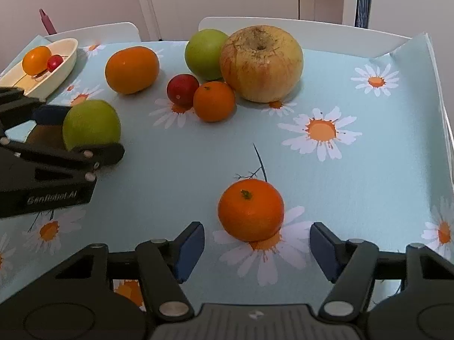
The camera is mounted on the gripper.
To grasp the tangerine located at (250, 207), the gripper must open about 3.9 cm.
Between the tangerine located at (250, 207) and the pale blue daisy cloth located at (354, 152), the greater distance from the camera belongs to the pale blue daisy cloth.
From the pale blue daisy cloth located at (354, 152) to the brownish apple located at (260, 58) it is 10.4 cm.
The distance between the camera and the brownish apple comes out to 21.1 cm.
